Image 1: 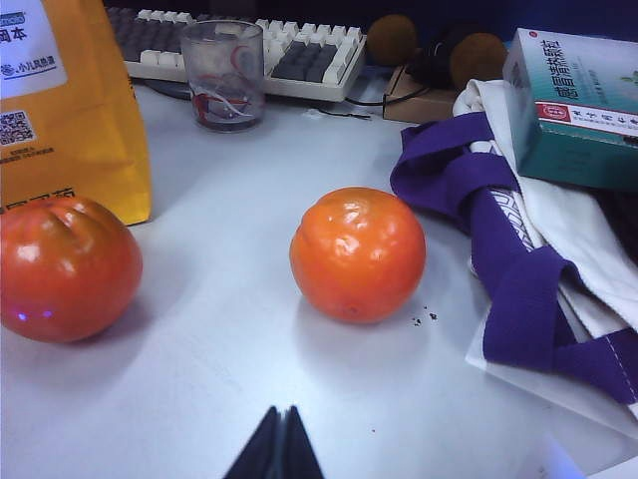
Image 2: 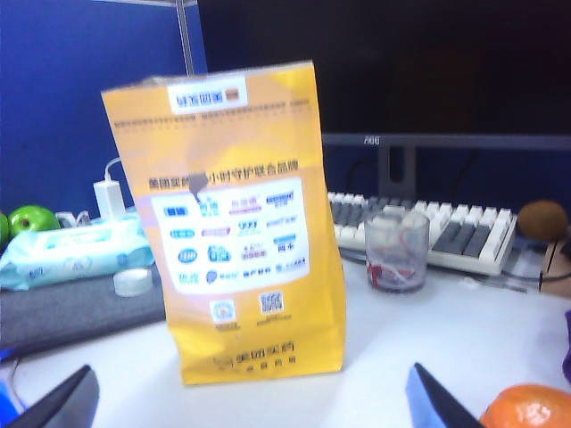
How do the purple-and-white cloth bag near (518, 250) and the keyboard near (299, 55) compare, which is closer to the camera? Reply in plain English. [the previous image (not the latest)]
The purple-and-white cloth bag is nearer.
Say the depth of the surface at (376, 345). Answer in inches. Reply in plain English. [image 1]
The camera is 10.2 inches from the surface at (376, 345).
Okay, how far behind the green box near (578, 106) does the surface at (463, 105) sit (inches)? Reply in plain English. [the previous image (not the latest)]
by 3.7 inches
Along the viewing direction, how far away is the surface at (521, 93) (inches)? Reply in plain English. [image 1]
12.8 inches from the camera.
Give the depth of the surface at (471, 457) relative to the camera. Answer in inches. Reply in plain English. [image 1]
Its depth is about 8.3 inches.
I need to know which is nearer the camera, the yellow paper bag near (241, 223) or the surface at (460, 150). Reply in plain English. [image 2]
The yellow paper bag near (241, 223) is in front.
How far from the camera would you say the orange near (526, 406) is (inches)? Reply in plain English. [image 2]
Roughly 9.6 inches from the viewpoint.
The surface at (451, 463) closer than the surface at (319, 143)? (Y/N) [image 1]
Y
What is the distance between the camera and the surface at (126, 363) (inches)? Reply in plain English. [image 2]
16.7 inches.
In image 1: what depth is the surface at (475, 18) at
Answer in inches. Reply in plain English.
The depth is 22.8 inches.
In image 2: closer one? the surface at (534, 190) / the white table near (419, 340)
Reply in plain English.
That's the white table near (419, 340).
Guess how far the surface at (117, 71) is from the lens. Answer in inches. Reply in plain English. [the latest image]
About 32.3 inches from the camera.
